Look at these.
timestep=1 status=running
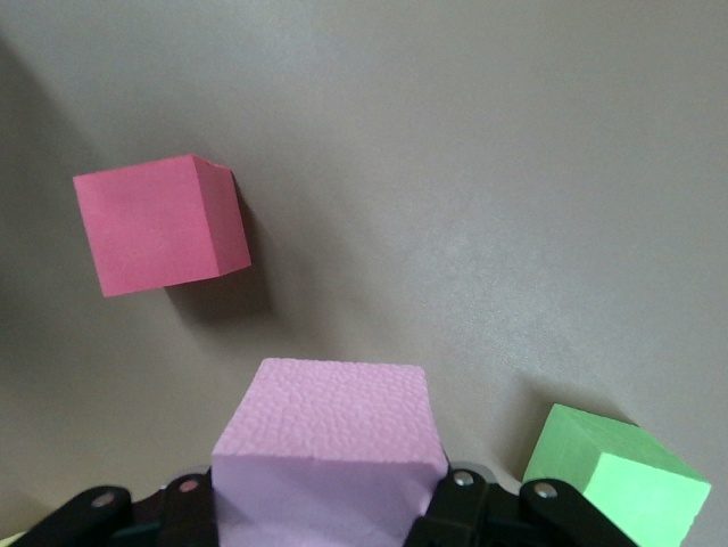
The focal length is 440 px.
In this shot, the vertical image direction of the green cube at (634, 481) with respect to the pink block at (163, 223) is down.
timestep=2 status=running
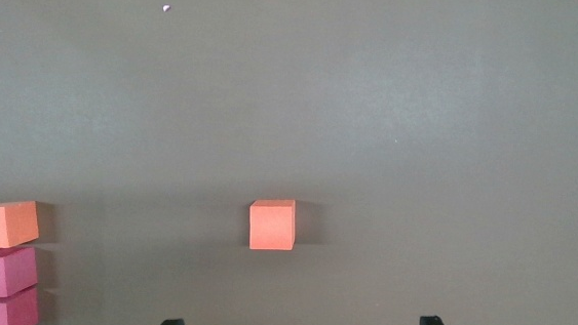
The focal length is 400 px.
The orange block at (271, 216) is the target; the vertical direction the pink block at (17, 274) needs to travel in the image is up.
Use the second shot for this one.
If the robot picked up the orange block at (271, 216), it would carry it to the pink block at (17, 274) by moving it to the left in the frame.
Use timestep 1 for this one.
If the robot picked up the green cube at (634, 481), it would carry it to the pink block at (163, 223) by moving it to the left in the frame.
